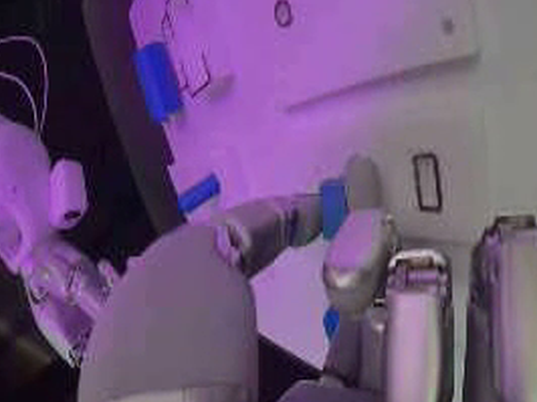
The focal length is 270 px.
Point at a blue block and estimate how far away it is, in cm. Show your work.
Location: (154, 65)
Endpoints: (149, 45), (167, 118)
Apparent size = √((167 - 149)² + (118 - 45)²) = 75 px
True size ≈ 6.3 cm
Distance = focal length × true size / apparent size = 270 × 6.3 / 75 = 22.7 cm
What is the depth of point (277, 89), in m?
0.16
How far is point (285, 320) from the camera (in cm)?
31.0
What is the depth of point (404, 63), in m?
0.10
